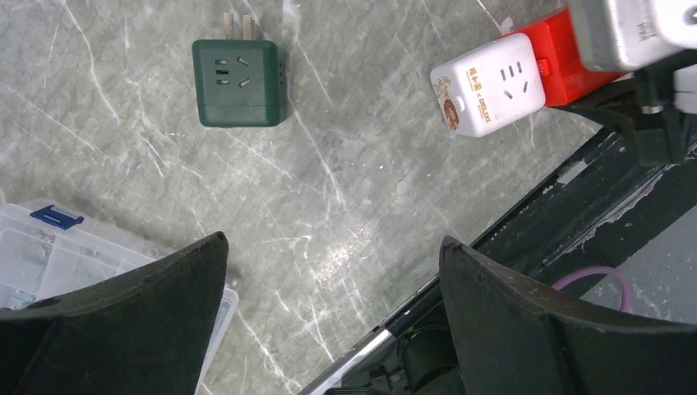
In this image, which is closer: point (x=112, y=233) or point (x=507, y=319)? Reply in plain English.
Should be point (x=507, y=319).
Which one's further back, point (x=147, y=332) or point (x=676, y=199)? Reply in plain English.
I'd go with point (x=676, y=199).
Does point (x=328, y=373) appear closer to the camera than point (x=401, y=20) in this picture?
no
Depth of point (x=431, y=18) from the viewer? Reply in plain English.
The depth is 29 cm.
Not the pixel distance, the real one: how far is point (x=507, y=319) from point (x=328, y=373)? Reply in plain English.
Estimated: 34 cm.
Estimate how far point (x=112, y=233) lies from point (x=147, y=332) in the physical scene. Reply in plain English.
Around 27 cm, point to point.
